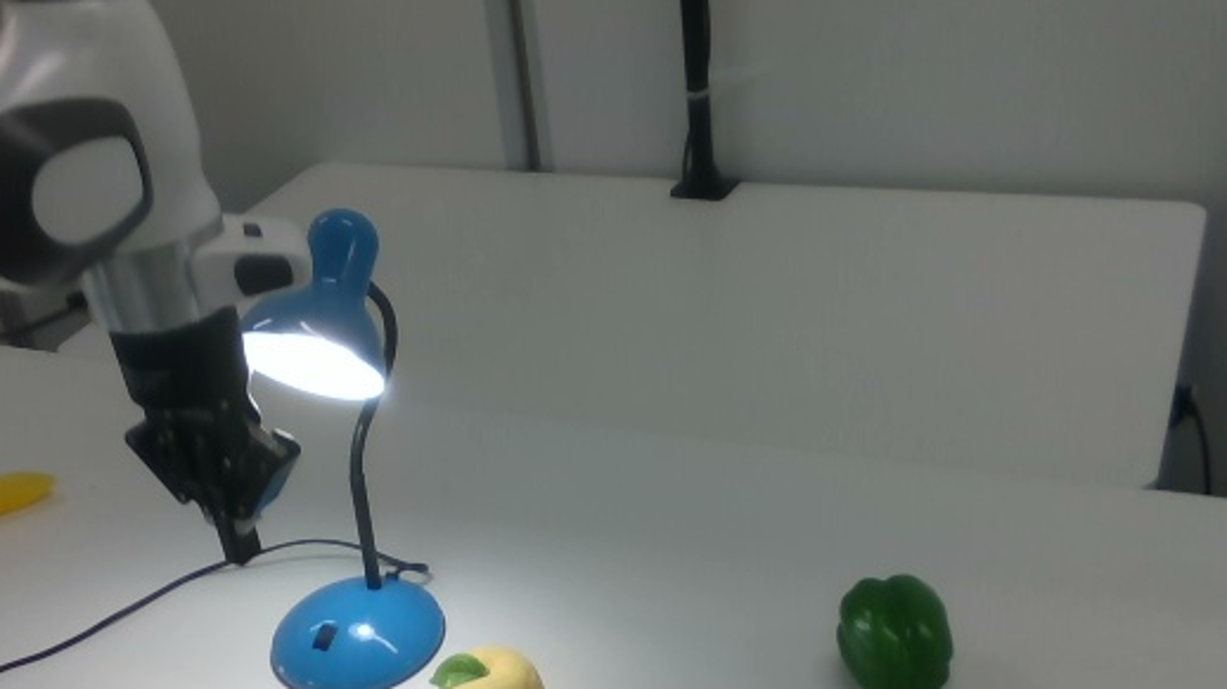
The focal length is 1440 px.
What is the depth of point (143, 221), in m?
0.778
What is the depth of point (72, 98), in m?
0.723
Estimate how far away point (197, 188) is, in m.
0.804
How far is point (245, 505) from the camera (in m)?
0.891
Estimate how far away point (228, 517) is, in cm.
90.7
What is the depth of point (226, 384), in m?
0.850
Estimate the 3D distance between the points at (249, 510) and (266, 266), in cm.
15.9
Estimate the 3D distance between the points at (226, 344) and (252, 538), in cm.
14.1
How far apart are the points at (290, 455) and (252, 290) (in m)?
0.106
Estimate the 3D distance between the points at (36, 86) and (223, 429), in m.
0.233
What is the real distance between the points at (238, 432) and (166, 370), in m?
0.058
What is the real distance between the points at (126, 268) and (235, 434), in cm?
12.2
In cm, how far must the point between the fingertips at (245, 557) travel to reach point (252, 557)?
1.4
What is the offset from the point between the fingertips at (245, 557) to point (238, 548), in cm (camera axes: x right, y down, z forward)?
-0.1, -0.7, -1.8
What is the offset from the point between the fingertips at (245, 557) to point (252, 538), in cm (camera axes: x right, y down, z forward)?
0.8, -1.3, -1.8
